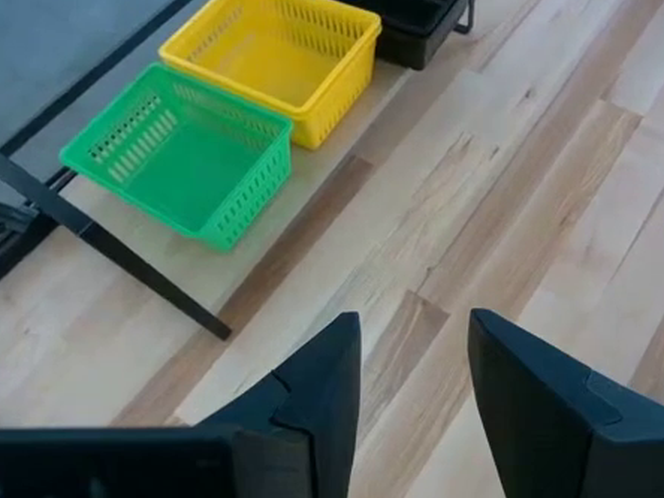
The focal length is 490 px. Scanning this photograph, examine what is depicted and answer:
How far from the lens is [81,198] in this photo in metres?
0.493

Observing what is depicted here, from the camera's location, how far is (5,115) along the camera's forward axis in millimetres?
1960

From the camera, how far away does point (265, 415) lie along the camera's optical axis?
0.204 feet

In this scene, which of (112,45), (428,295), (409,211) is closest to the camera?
(428,295)

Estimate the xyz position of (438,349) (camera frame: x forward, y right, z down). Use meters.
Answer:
(0.365, 0.082, 0.077)

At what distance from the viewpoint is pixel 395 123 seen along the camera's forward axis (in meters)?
0.472

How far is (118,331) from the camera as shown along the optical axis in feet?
1.390

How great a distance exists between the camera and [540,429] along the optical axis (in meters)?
0.069

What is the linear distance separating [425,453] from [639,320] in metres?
0.188

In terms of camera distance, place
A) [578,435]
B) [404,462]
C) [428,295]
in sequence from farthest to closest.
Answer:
1. [428,295]
2. [404,462]
3. [578,435]

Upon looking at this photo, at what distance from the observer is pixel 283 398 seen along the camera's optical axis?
6.7 cm

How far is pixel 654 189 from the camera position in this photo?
390 millimetres

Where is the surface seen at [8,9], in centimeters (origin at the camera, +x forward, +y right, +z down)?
(230.2, -147.1, -109.1)

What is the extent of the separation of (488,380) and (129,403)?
370 millimetres

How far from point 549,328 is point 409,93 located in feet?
0.884

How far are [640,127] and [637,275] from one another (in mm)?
150

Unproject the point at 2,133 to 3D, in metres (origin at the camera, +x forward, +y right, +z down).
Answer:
(1.912, -1.243, -0.436)

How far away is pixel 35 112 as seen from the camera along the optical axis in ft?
6.340

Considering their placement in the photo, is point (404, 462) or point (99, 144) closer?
point (404, 462)

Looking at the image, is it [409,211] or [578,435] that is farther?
[409,211]

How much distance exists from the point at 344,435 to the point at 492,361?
0.098 feet

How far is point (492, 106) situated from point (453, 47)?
0.306ft
